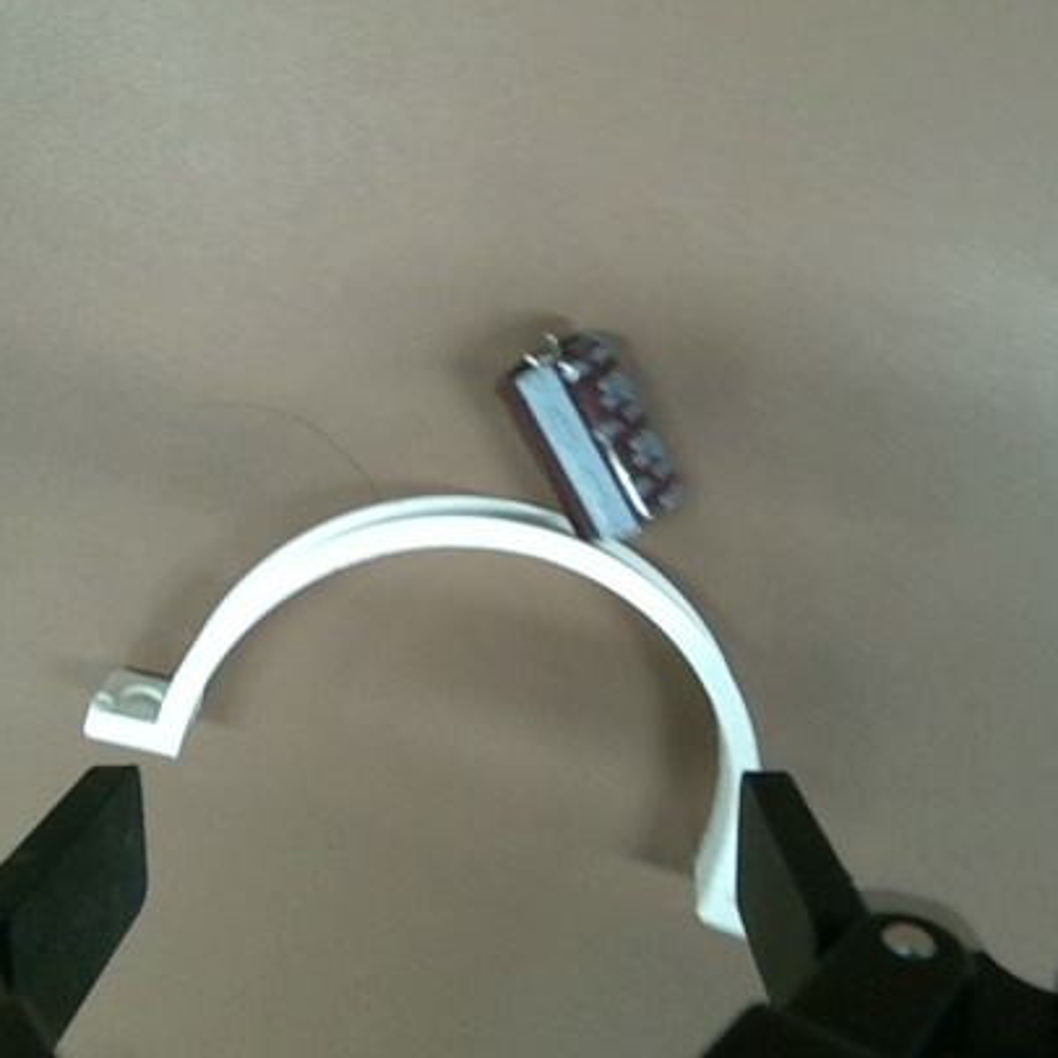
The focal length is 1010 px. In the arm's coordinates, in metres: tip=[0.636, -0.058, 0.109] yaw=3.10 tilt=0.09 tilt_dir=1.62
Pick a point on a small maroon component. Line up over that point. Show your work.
Small maroon component: pixel (585, 433)
Where the gripper would land: (462, 593)
Error right in the image ≈ 0.031 m
Error up in the image ≈ 0.049 m
Image right, in the arm's axes = (cos(yaw), sin(yaw)) = (cos(3.10), sin(3.10)) = (-0.999, 0.042)
Image up, in the arm's axes = (-sin(yaw), cos(yaw)) = (-0.042, -0.999)
Move = error right · image right + error up · image up = 0.031 · (-0.999, 0.042) + 0.049 · (-0.042, -0.999) = (-0.033, -0.048) m
Goal = tip + move = (0.636, -0.058) + (-0.033, -0.048) = (0.603, -0.106) m
Length of the move = √((-0.033)² + (-0.048)²) = 0.058 m
Lined up to begin with (within 0.02 m)? 0.058 ≥ 0.02, so no
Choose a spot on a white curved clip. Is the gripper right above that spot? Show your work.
White curved clip: pixel (444, 538)
Where the gripper would land: (462, 593)
Error right in the image ≈ -0.003 m
Error up in the image ≈ 0.023 m
Image right, in the arm's axes = (cos(yaw), sin(yaw)) = (cos(3.10), sin(3.10)) = (-0.999, 0.042)
Image up, in the arm's axes = (-sin(yaw), cos(yaw)) = (-0.042, -0.999)
Move = error right · image right + error up · image up = -0.003 · (-0.999, 0.042) + 0.023 · (-0.042, -0.999) = (0.002, -0.023) m
Goal = tip + move = (0.636, -0.058) + (0.002, -0.023) = (0.638, -0.081) m
Length of the move = √(0.002² + (-0.023)²) = 0.023 m
Lined up (within 0.02 m)? 0.023 ≥ 0.02, so no
